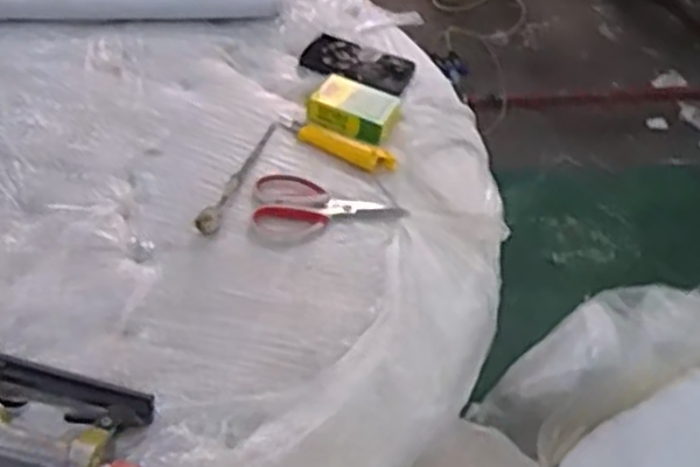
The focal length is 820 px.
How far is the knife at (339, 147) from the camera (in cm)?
108.8
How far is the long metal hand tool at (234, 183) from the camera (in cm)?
103.7
